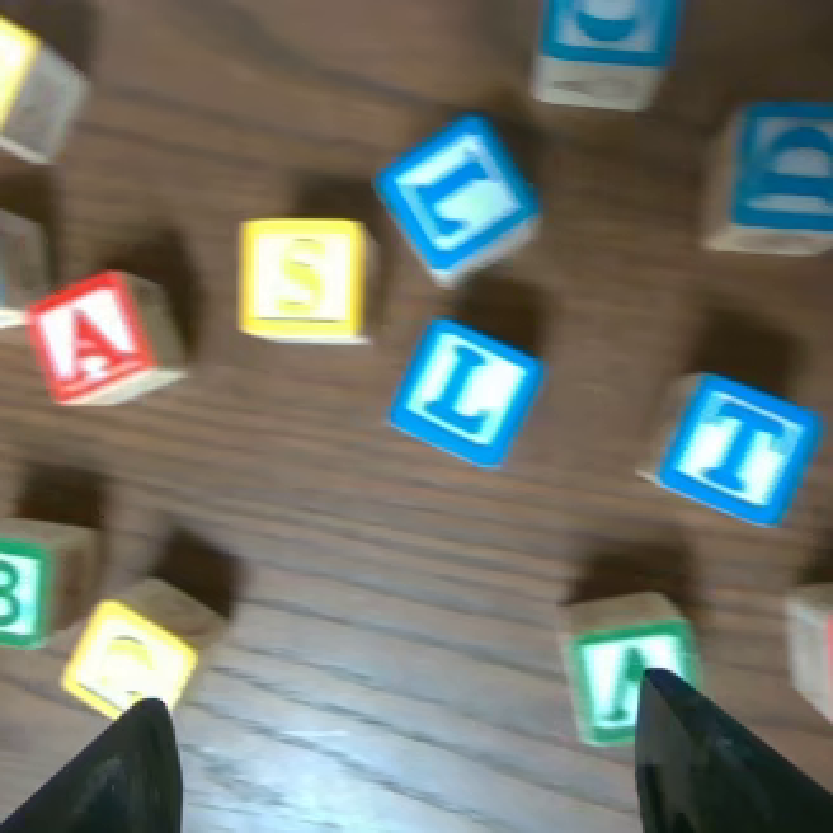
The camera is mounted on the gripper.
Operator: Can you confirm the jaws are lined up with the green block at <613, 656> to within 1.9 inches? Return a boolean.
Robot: False
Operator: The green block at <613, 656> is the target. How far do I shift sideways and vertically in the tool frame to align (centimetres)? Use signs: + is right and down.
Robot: (5.8, 6.2)
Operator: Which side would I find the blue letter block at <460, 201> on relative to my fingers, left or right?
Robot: right
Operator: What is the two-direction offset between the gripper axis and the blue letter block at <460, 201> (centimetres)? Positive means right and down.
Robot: (1.9, -4.3)
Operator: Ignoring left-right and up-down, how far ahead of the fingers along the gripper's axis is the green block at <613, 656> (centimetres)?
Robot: 9.6
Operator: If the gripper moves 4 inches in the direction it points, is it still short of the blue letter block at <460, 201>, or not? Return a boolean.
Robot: True
